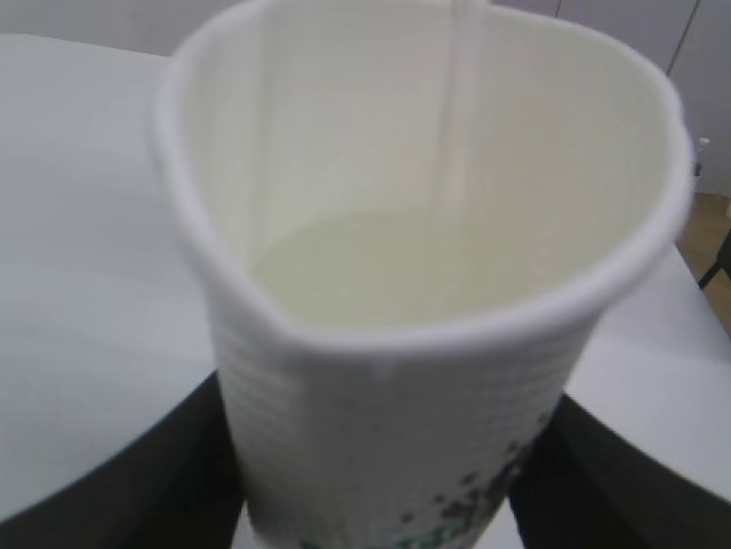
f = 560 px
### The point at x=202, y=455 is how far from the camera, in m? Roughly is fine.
I'd estimate 0.09 m.

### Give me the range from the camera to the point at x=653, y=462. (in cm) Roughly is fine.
The camera is 8 cm from the point at x=653, y=462.

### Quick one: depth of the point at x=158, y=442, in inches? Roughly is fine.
That's 3 in.

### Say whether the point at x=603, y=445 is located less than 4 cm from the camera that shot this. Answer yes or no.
No

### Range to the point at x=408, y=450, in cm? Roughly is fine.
Its depth is about 7 cm.

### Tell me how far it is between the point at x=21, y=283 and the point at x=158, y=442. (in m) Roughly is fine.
Close to 0.18 m.

